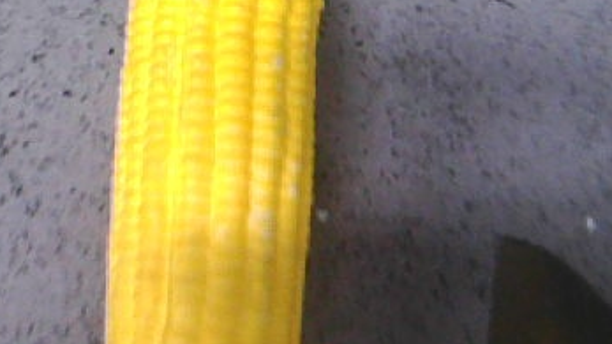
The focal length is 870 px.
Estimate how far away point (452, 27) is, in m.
0.26
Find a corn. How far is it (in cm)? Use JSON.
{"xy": [214, 147], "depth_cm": 20.1}
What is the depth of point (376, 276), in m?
0.24
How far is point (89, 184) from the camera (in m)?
0.24
